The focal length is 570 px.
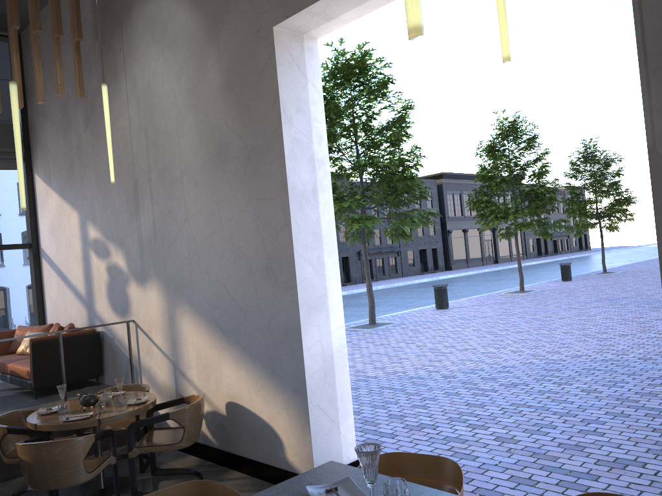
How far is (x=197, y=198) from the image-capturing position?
221 inches

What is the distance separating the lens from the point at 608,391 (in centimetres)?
704

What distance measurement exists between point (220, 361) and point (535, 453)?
305 cm

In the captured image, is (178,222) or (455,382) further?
(455,382)

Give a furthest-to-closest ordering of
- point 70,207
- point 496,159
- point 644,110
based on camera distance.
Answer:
point 496,159 > point 70,207 > point 644,110

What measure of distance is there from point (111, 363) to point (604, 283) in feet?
63.9

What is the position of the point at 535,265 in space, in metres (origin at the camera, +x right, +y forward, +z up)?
(15.93, 44.63, -1.33)

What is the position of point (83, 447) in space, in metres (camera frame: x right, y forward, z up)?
(-1.87, 4.32, -1.51)

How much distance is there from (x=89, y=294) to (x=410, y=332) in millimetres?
7957

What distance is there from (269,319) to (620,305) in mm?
13055

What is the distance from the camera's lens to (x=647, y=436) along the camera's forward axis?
17.7ft

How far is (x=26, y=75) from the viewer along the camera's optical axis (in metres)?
9.03

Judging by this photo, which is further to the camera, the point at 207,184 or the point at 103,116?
the point at 103,116

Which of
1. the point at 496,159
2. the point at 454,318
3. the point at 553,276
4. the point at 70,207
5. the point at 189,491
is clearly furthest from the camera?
the point at 553,276

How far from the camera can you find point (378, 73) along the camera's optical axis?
1497 cm

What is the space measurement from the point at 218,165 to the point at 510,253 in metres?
51.0

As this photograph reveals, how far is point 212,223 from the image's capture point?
5.45 metres

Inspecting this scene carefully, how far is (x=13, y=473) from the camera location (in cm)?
573

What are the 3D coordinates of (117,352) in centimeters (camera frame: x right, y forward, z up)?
(-267, 716, -130)

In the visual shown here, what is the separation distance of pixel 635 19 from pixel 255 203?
10.3 ft

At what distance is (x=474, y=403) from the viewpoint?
278 inches

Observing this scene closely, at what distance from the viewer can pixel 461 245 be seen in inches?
1876

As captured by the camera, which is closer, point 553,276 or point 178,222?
point 178,222
